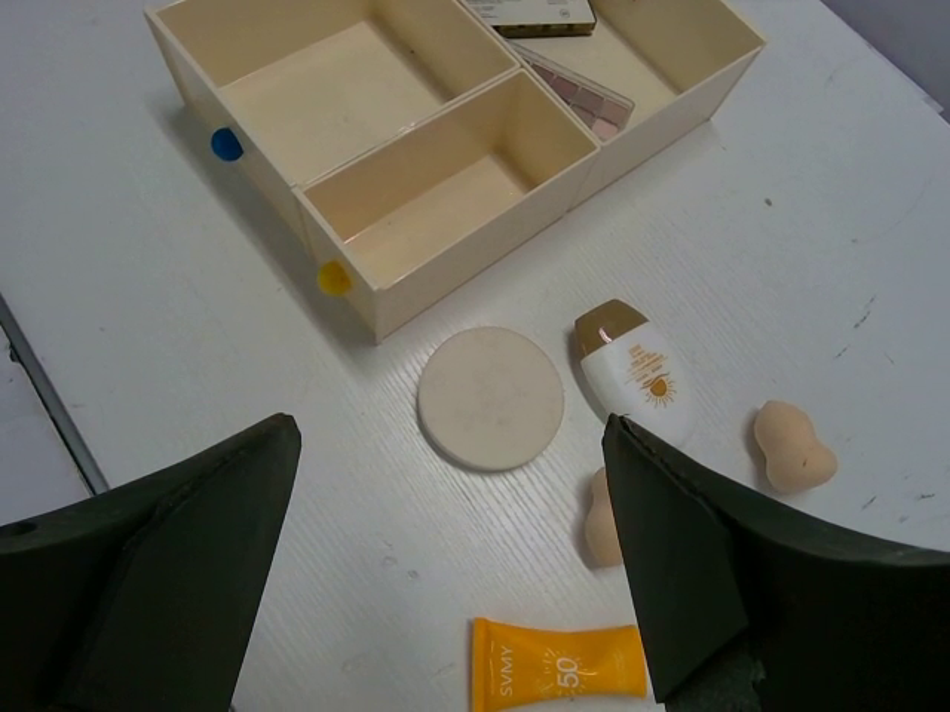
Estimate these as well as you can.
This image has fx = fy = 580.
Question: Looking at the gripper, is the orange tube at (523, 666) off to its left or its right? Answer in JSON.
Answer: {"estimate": "right"}

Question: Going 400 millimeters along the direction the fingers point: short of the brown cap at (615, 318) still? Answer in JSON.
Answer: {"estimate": false}

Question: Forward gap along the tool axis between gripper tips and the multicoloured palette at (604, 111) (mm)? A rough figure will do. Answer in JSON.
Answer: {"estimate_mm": 344}

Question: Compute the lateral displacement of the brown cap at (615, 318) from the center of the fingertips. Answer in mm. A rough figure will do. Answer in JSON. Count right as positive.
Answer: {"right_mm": 93}

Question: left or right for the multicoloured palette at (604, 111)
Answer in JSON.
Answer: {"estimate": "right"}

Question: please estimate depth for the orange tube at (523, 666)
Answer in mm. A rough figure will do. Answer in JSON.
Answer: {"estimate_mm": 291}

